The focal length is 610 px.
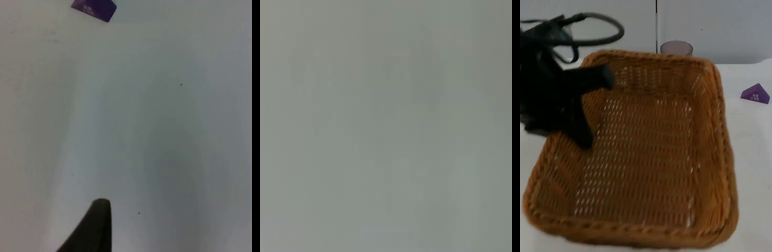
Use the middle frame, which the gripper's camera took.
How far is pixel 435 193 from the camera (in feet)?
0.828

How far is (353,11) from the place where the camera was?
236 millimetres

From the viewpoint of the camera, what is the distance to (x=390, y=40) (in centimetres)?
24.1

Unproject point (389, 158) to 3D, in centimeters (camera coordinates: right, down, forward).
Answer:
(0.1, 1.3, 24.5)

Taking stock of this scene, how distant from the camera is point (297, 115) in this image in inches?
9.14

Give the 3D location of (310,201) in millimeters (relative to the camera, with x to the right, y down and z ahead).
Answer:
(-29, 29, 236)

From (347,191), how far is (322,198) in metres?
0.010

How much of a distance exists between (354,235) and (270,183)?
0.039 m

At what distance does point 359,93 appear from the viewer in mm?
239

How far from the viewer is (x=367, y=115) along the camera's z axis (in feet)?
0.789

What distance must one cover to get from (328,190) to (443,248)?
0.186ft

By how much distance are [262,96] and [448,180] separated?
3.23 inches

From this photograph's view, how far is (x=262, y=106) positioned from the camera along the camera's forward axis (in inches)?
8.97

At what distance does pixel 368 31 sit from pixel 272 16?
0.117 ft

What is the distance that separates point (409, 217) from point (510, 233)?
4.9cm

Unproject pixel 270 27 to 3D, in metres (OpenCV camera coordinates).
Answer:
(-0.041, -0.035, 0.227)

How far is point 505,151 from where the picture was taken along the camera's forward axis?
0.261 m

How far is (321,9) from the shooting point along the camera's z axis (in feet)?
0.761
